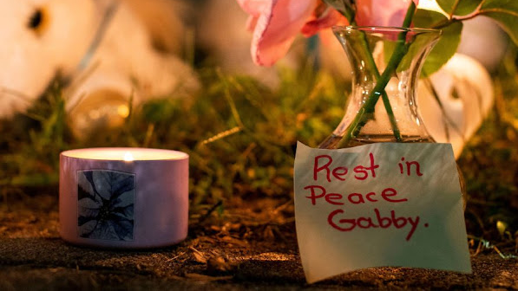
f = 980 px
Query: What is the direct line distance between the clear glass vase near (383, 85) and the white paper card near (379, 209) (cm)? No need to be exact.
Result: 8 cm
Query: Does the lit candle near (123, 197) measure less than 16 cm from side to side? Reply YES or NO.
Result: YES
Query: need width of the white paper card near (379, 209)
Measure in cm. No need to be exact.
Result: 9 cm
